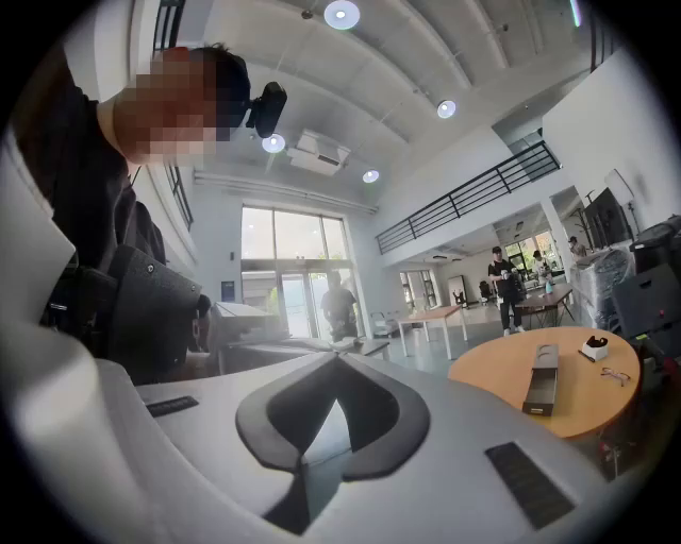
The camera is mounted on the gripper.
<question>What is the distance between the camera and the spot at pixel x=458, y=256?</question>
<answer>approximately 6.99 m</answer>
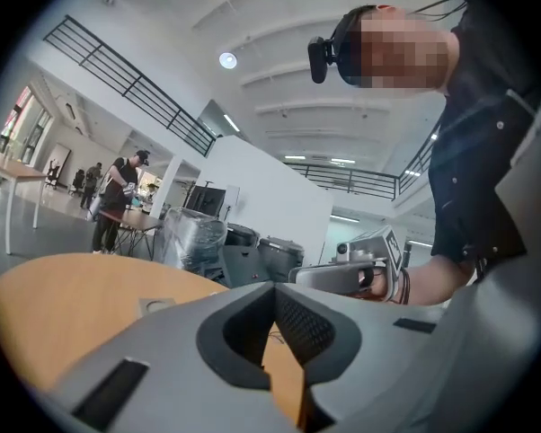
<question>What is the distance between the camera and the spot at pixel x=255, y=119?</question>
<answer>approximately 6.16 m</answer>
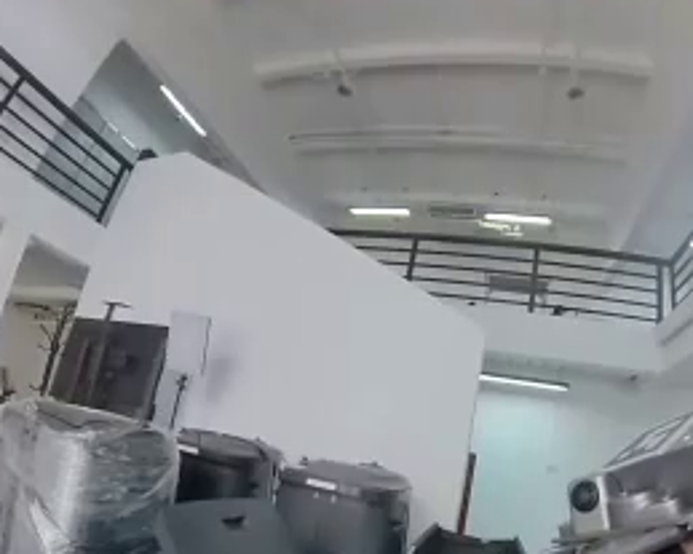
<question>What is the distance between the camera and the spot at pixel x=432, y=156?</question>
<answer>approximately 7.50 m</answer>
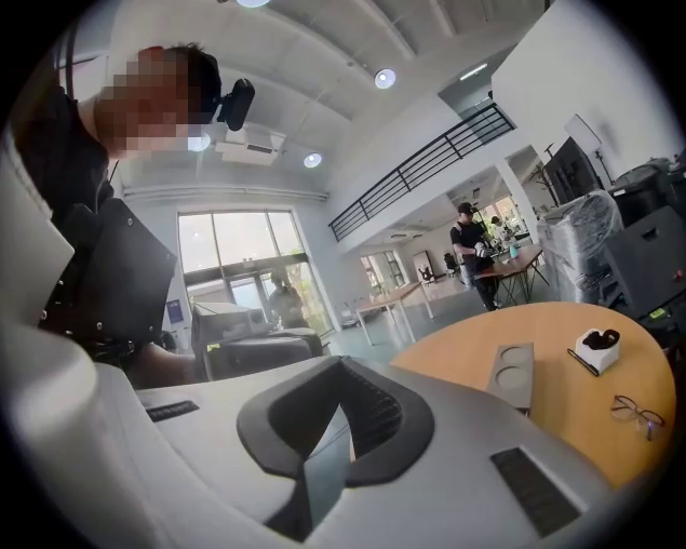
<question>What is the distance between the camera and the spot at pixel x=272, y=216?</question>
<answer>approximately 5.45 m</answer>
